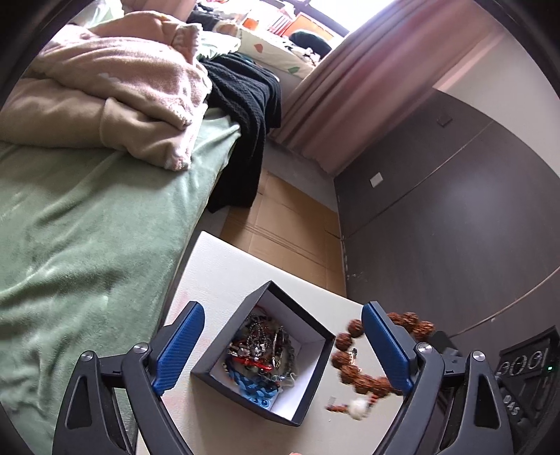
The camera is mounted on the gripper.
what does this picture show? a gripper with blue pads holds a string of brown beads over a white surface, next to an open box of small trinkets and a bed with a green sheet.
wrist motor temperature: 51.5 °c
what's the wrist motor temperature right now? it's reading 51.5 °c.
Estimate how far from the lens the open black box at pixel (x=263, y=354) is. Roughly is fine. 197 millimetres.
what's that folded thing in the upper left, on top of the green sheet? it's a fluffy pinkish-beige blanket.
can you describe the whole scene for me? it's a bedroom seen from above a white tabletop, where an open box full of jewelry-like bits sits near a gripper with a string of brown beads. to the left is a bed with a green sheet and a folded pinkish blanket. further back there's flattened-looking cardboard on the floor, a pink curtain and a dark panelled surface on the right.
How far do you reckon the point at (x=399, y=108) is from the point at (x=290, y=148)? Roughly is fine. 840 millimetres.
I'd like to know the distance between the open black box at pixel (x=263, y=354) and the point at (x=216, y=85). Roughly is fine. 568 millimetres.
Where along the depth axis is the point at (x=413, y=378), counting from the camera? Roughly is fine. 56 millimetres.
